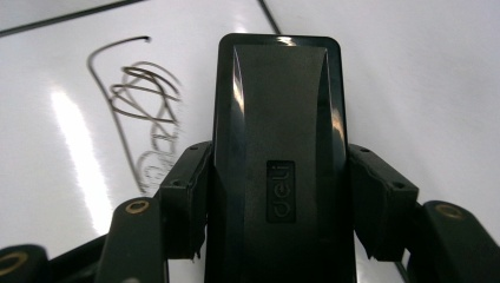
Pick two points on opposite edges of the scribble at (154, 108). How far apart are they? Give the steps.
Actual size: about 3.1 cm
Endpoints: (116, 124), (179, 98)
Size in the image = sqrt((179 - 116)^2 + (124 - 98)^2) = 68 px
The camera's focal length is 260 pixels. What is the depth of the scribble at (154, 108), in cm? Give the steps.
Distance = focal length * actual size / size in the image = 260 * 3.1 / 68 = 11.9 cm
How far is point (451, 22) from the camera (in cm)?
16.0
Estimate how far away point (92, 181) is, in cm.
11.0
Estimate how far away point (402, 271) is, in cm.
10.2
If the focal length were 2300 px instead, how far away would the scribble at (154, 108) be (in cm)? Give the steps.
Distance = focal length * actual size / size in the image = 2300 * 3.1 / 68 = 104.9 cm
